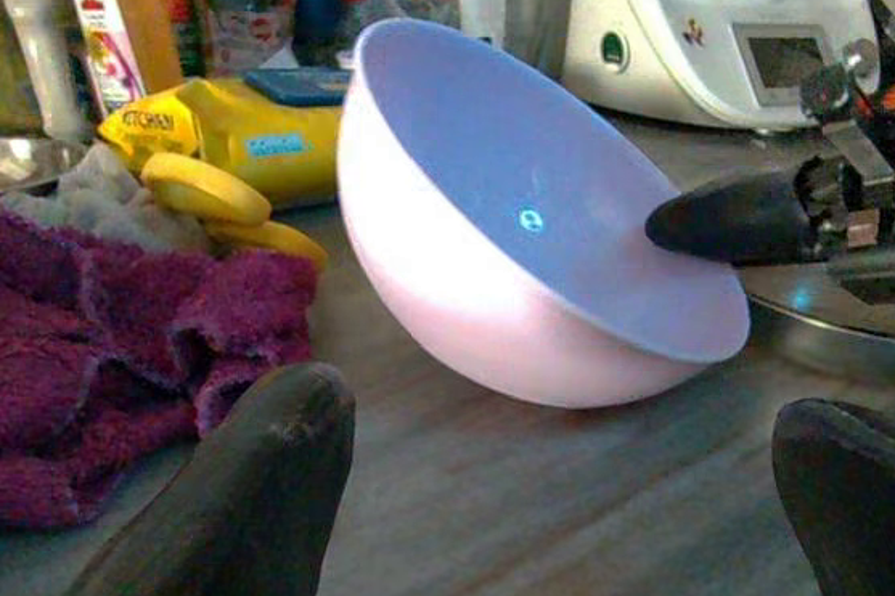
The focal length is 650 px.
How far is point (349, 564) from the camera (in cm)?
14.5
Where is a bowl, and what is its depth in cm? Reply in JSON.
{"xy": [498, 203], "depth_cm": 24.4}
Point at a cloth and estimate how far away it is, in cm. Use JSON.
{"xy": [134, 346], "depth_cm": 19.2}
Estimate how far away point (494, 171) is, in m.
0.245
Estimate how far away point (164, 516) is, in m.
0.062
